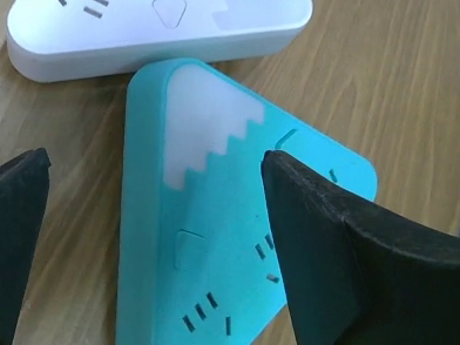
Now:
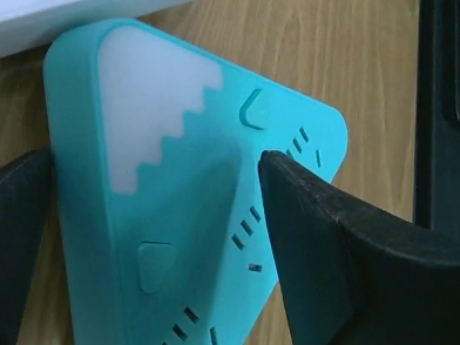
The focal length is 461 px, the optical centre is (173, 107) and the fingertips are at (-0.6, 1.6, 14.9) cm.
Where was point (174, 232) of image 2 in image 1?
[207, 228]
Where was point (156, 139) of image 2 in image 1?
[203, 152]
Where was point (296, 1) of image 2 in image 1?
[356, 72]
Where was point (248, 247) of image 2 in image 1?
[268, 258]
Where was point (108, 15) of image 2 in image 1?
[185, 55]
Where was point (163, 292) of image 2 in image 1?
[191, 273]
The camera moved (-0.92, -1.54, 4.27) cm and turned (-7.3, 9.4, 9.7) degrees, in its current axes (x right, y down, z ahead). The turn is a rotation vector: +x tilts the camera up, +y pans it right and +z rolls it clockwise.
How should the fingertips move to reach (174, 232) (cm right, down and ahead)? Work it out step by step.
Match in image 1: (207, 228)
Lens distortion: small
Corrected for the turn = (207, 228) rotated by (7.3, -9.4, -9.7) degrees = (146, 166)
Disparity in y = 166 − 232 = -66 px
Pixels from centre = 166 − 107 = 59 px
Depth = (focal length × move down − pixels from centre × move ahead) ÷ disparity = (461 × (-1.54) − 59 × 4.27) ÷ (-66) = (-709.94 − 251.93) ÷ (-66) = -961.87 ÷ (-66) = 14.6 cm
Right of the camera = (x − centre x) × depth ÷ focal length = (174 − 173) × 14.6 ÷ 461 = 0.0 cm
Down from the camera = (y − centre y) × depth ÷ focal length = (232 − 107) × 14.6 ÷ 461 = 4.0 cm
Offset = (right, down, depth) − fingertips = (0.0, 4.0, 14.6) − (-0.6, 1.6, 14.9) = (0.6, 2.4, -0.3) cm
If I closed now, would that point be between the fingertips? maybe
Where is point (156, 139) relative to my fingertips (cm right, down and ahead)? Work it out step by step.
Match in image 1: (203, 152)
Lens distortion: small
Corrected for the turn = (203, 152) rotated by (7.3, -9.4, -9.7) degrees = (130, 94)
Disparity in y = 94 − 139 = -45 px
Pixels from centre = 94 − 107 = -13 px
Depth = (focal length × move down − pixels from centre × move ahead) ÷ disparity = (461 × (-1.54) − (-13) × 4.27) ÷ (-45) = (-709.94 − (-55.51)) ÷ (-45) = -654.43 ÷ (-45) = 14.5 cm
Right of the camera = (x − centre x) × depth ÷ focal length = (156 − 173) × 14.5 ÷ 461 = -0.5 cm
Down from the camera = (y − centre y) × depth ÷ focal length = (139 − 107) × 14.5 ÷ 461 = 1.0 cm
Offset = (right, down, depth) − fingertips = (-0.5, 1.0, 14.5) − (-0.6, 1.6, 14.9) = (0.1, -0.6, -0.4) cm
If I closed now, would that point be between the fingertips? yes
